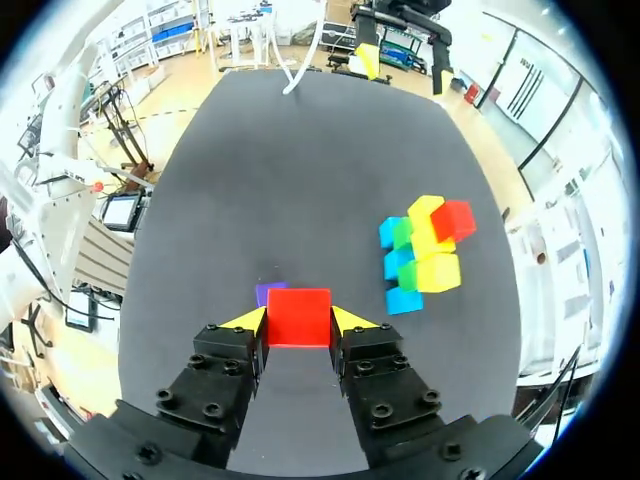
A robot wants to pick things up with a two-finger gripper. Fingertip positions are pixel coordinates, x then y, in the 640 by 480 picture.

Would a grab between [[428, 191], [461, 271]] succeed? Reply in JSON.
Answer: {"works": true}

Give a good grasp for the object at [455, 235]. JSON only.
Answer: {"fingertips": [[426, 192], [460, 271]]}

